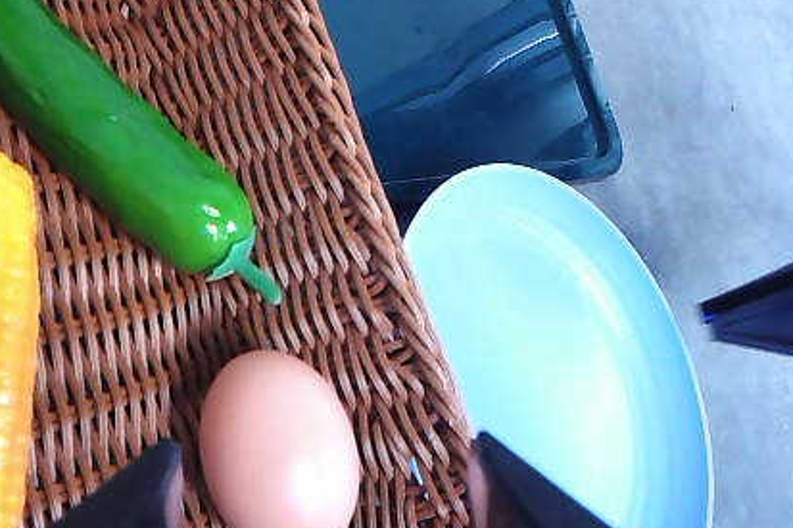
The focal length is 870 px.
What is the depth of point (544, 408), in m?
0.386
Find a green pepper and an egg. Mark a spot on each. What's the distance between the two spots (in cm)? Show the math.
Green pepper: pixel (169, 192), depth ≈ 24.7 cm
Egg: pixel (277, 442), depth ≈ 23.8 cm
Difference across the image ≈ 7.6 cm
Depth difference = 24.7 - 23.8 = 0.9 cm
Straight-line distance = √(difference across the image² + depth difference²) = √(7.6² + 0.9²) = 7.7 cm
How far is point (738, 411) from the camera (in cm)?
49.3
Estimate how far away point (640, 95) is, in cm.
54.1
